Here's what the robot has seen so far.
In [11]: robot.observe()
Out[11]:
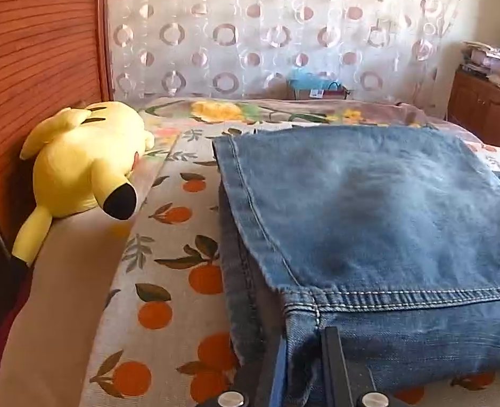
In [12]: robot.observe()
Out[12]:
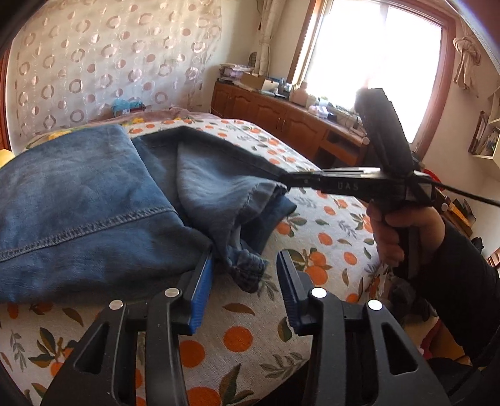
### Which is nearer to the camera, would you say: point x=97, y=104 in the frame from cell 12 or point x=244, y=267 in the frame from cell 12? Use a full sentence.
The nearer to the camera, of point x=97, y=104 in the frame from cell 12 and point x=244, y=267 in the frame from cell 12, is point x=244, y=267 in the frame from cell 12.

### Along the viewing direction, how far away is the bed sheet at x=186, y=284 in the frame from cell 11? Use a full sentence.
The bed sheet at x=186, y=284 in the frame from cell 11 sits 18.9 cm from the camera.

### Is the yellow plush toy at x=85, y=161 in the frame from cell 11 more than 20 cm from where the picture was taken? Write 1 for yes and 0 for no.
1

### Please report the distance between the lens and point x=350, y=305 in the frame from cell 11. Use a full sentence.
Point x=350, y=305 in the frame from cell 11 sits 12.5 cm from the camera.

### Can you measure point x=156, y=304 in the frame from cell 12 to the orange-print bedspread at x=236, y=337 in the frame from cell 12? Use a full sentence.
Going straight from point x=156, y=304 in the frame from cell 12 to the orange-print bedspread at x=236, y=337 in the frame from cell 12 covers 7.7 cm.

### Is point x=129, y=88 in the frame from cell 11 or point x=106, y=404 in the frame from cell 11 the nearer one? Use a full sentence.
Looking at point x=129, y=88 in the frame from cell 11 and point x=106, y=404 in the frame from cell 11, the camera sits closer to point x=106, y=404 in the frame from cell 11.

